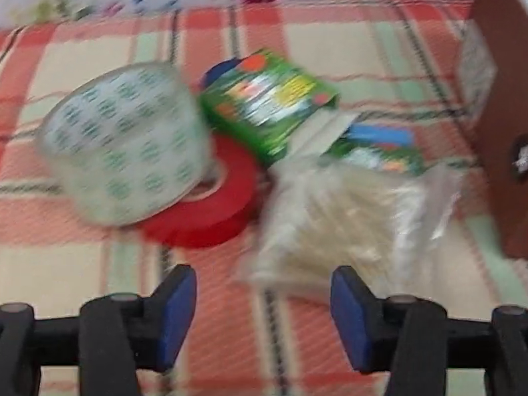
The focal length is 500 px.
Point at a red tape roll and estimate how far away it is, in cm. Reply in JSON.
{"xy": [207, 217], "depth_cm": 23.8}
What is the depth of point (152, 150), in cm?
22.1
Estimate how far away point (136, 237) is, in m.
0.24
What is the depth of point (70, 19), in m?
0.43
